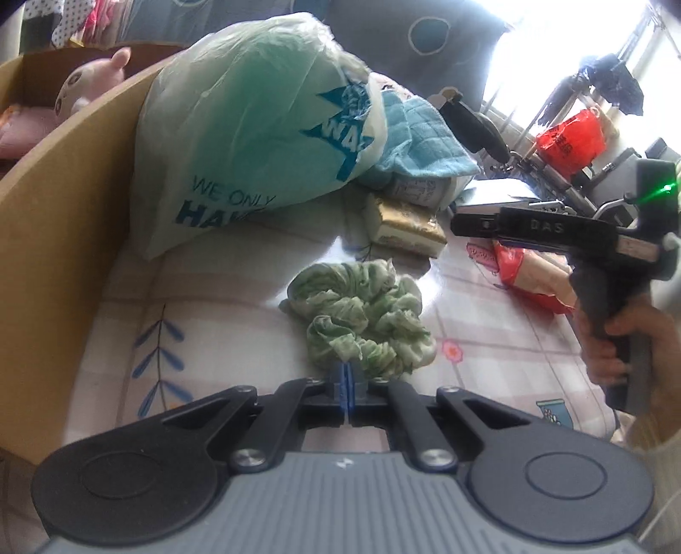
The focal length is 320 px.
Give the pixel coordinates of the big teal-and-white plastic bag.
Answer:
(256, 141)

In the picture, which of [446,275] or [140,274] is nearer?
[140,274]

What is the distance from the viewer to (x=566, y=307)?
0.32 m

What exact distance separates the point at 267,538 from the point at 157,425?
4.5 cm

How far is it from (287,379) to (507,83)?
5.801ft

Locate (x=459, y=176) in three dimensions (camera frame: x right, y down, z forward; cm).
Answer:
(12.2, -12.6, 30.9)

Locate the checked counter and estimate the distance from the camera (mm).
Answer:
(238,307), 185 mm

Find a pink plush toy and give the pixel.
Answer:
[92, 88]

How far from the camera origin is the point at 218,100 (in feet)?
0.43

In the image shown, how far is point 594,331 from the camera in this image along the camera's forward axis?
0.18 m

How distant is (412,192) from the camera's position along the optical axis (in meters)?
0.33

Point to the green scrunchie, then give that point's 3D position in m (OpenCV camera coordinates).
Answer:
[362, 320], at (0.008, 0.014, 0.166)

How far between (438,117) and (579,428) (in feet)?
1.24

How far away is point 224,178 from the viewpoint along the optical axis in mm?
170

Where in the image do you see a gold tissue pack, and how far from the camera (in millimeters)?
[407, 226], 270 millimeters

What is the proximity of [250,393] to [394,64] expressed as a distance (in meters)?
1.50

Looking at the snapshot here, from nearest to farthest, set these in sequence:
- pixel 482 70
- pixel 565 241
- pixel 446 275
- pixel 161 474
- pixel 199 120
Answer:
pixel 161 474 < pixel 199 120 < pixel 565 241 < pixel 446 275 < pixel 482 70

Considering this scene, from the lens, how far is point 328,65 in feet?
0.53

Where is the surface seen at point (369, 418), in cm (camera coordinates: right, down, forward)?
(0.7, 3.9, 9.4)

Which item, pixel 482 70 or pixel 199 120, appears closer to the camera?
pixel 199 120

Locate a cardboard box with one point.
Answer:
(64, 222)

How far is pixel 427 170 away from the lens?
30.5 cm

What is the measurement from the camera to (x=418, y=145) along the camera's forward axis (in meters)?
0.32
